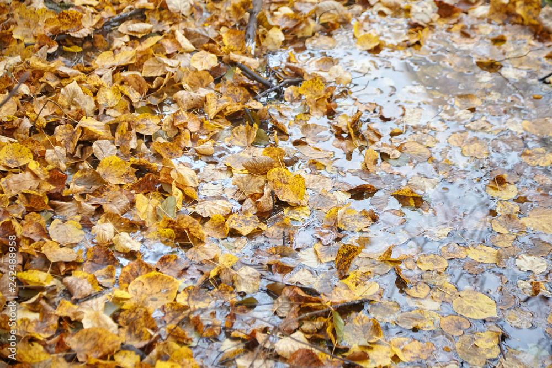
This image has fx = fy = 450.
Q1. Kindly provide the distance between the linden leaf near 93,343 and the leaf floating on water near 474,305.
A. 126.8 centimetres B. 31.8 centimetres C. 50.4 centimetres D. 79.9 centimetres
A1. C.

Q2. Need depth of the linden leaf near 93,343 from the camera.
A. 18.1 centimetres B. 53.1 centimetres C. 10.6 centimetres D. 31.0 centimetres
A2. B.

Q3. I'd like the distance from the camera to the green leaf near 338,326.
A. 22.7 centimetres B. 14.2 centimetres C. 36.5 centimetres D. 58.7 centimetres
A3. D.

